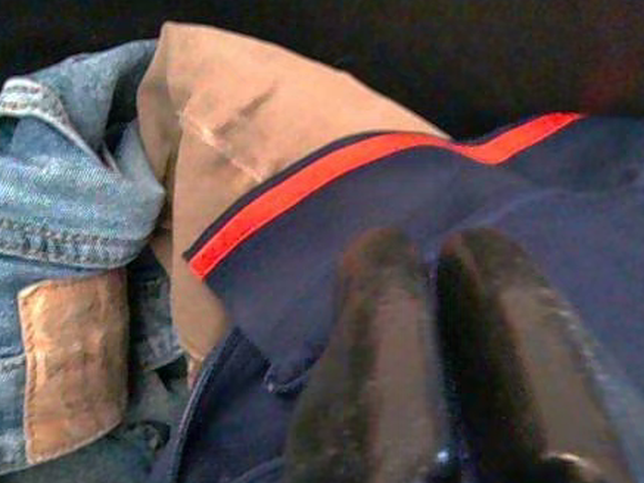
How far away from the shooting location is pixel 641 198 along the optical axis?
146 millimetres

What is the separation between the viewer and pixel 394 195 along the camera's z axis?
148mm

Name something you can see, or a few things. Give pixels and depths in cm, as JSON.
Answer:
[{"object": "tan garment", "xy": [240, 114], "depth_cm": 17.2}]

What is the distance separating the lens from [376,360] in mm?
61

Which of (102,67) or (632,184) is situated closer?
(632,184)

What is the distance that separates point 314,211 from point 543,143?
7.9 centimetres

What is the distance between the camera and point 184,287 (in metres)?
0.177

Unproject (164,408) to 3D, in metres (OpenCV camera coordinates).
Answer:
(-0.053, 0.057, 0.201)

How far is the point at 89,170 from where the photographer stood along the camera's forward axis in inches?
7.25

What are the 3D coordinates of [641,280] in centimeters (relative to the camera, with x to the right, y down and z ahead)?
(7.2, 0.9, 13.1)

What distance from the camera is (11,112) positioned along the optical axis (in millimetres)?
183

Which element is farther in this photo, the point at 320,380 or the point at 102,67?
the point at 102,67

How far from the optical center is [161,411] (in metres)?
0.201

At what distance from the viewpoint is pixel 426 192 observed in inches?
5.82

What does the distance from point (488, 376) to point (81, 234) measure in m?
0.146

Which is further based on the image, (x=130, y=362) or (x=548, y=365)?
(x=130, y=362)

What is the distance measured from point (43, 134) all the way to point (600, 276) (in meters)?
0.159
